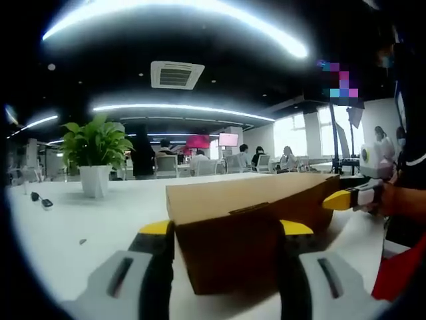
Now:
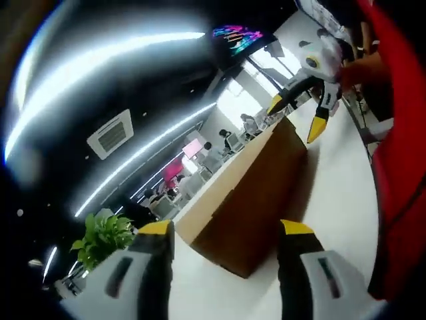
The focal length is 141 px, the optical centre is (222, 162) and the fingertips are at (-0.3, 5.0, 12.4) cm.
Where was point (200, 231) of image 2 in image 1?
[192, 221]
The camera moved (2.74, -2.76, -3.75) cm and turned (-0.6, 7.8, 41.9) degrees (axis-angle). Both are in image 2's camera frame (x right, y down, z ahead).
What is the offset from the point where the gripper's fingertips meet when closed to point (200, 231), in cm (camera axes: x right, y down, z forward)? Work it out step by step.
In image 1: (192, 221)
Lens distortion: too large to triangulate
Depth ≈ 13.3 cm
Right of the camera ≈ -2.4 cm
Down from the camera ≈ 7.2 cm
From the fingertips = (right, down, depth) - fingertips = (-2.4, 7.2, 13.3) - (-0.3, 5.0, 12.4) = (-2.1, 2.2, 0.9) cm
If I closed now, would that point be between the fingertips? no
